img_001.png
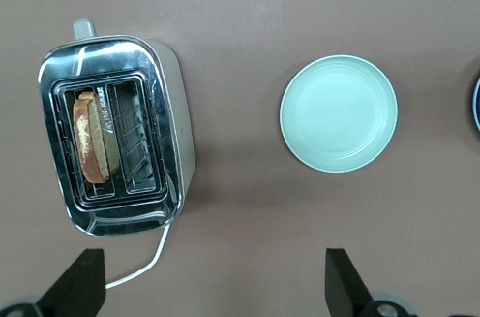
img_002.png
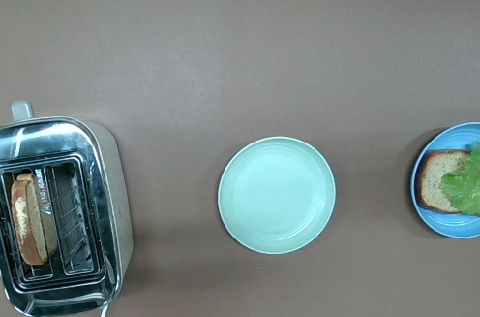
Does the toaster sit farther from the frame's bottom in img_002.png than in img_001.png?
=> no
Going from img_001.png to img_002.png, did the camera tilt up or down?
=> up
